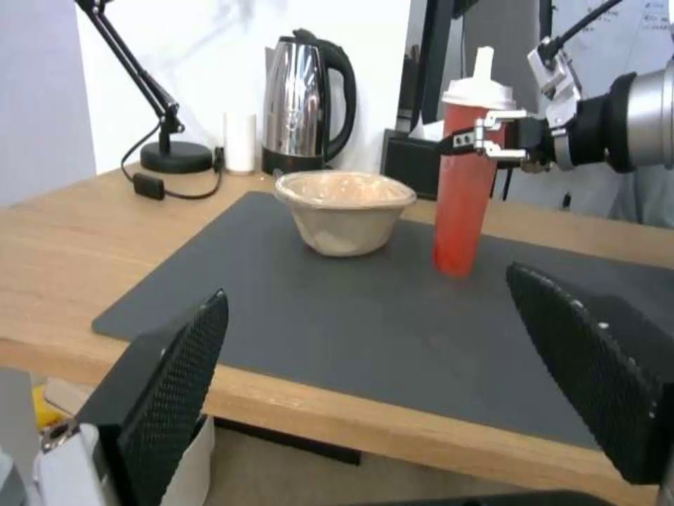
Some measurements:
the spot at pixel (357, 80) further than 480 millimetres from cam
Yes.
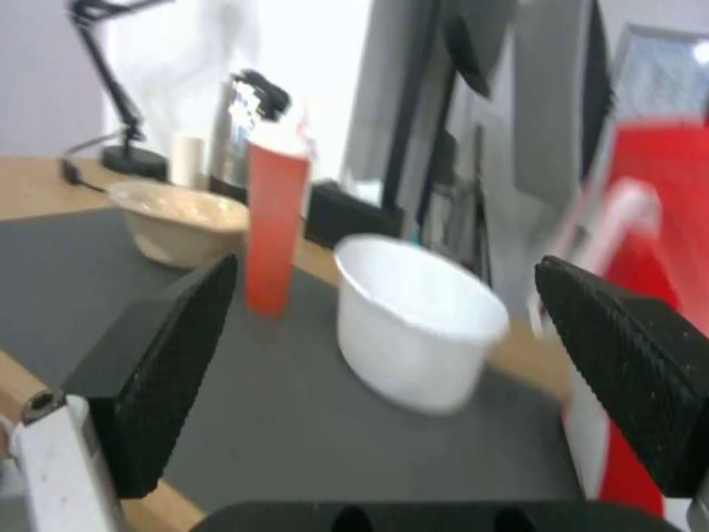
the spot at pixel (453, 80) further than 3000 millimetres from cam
No.
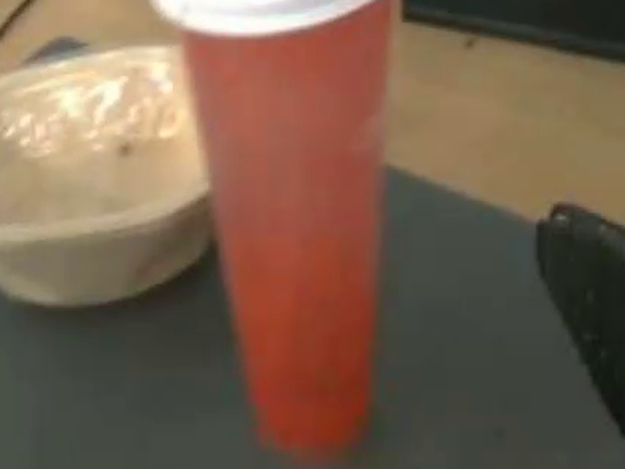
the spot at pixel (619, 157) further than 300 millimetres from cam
Yes.
